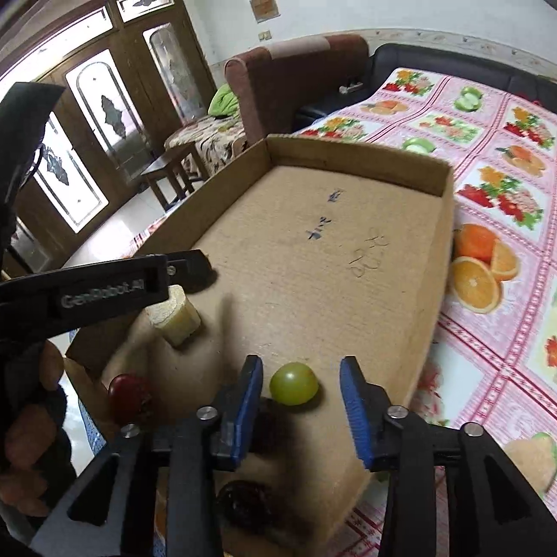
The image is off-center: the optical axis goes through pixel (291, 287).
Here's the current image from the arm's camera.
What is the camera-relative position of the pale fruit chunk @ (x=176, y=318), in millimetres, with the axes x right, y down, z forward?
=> -77, 14, 153
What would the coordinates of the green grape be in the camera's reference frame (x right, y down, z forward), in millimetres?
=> -3, 42, 117
